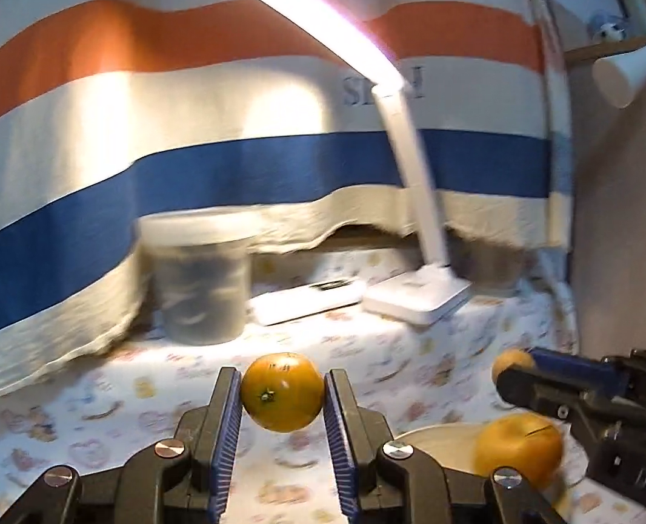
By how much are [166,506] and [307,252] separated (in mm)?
375

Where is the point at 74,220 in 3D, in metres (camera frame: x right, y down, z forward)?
(-0.161, -0.030, 0.203)

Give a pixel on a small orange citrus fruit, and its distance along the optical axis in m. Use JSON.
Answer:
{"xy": [282, 391], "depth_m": 0.107}

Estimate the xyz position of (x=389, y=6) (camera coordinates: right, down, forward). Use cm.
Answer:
(8.3, -28.3, 33.8)

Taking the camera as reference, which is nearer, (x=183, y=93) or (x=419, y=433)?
(x=183, y=93)

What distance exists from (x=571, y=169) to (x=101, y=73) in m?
0.440

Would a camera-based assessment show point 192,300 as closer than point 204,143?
Yes

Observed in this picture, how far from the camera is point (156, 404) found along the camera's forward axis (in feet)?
0.853

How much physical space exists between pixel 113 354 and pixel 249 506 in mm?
178

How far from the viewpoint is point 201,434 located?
0.080m

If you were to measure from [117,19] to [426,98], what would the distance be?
28.9 centimetres

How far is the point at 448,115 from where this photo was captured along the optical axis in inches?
13.30

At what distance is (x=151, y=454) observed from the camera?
6.9 centimetres

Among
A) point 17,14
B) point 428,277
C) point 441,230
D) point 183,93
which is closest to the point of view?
point 17,14

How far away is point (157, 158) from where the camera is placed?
30.9 cm

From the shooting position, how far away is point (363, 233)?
49.8cm

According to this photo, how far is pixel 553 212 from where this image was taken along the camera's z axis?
343mm

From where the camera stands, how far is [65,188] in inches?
7.72
